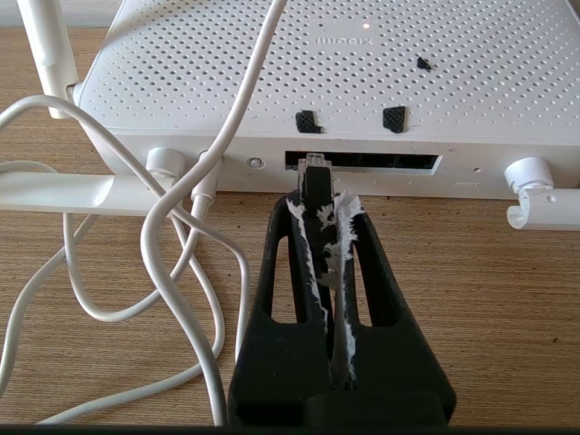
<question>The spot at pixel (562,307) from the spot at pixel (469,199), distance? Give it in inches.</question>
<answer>about 2.0 inches</answer>
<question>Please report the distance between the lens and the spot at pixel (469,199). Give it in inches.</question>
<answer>about 6.3 inches</answer>
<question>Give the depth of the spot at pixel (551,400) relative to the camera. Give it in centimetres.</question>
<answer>about 11.9 centimetres</answer>
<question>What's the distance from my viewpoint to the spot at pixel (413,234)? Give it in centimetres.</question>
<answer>about 15.1 centimetres</answer>
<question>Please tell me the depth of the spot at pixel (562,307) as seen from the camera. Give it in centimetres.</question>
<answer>about 13.4 centimetres</answer>
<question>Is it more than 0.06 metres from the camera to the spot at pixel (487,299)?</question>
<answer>yes</answer>
